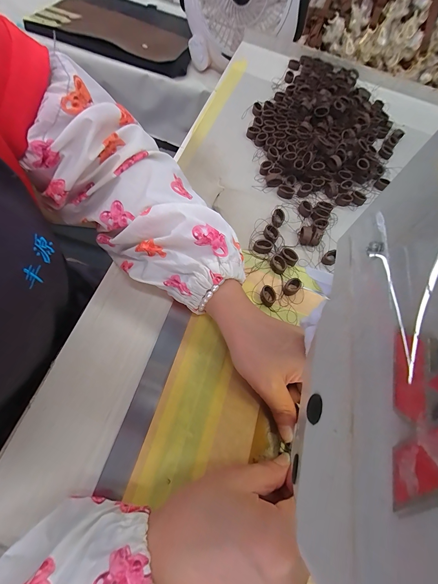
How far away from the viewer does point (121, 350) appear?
22.8 centimetres

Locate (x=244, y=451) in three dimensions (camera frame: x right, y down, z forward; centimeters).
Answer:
(2.1, 13.0, 20.2)

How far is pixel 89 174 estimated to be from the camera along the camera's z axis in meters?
0.210

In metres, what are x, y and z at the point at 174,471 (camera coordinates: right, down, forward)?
(-0.034, 0.139, 0.191)

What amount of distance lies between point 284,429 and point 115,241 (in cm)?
21.4

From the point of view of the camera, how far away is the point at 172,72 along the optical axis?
1.809 feet

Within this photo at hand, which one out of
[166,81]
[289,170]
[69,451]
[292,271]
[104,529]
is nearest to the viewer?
[104,529]

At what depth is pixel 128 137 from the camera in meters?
0.211

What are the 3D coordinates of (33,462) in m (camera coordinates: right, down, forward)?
(-0.139, 0.128, 0.184)

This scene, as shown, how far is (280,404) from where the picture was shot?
0.196 metres

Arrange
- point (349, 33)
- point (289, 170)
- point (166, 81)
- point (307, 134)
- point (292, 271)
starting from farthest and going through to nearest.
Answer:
point (349, 33) > point (166, 81) > point (307, 134) > point (289, 170) > point (292, 271)

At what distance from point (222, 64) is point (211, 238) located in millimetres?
589

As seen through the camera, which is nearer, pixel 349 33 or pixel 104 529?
pixel 104 529

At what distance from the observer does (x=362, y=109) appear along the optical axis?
0.418 meters

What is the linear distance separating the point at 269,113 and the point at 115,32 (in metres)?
0.525

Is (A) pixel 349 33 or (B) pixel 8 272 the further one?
(A) pixel 349 33

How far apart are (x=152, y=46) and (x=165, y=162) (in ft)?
1.880

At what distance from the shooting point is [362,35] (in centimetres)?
66.3

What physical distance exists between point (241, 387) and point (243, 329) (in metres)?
0.064

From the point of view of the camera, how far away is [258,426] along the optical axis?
0.213m

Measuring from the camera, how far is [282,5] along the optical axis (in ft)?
1.716

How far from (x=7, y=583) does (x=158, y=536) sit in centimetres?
7.6

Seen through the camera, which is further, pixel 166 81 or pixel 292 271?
pixel 166 81
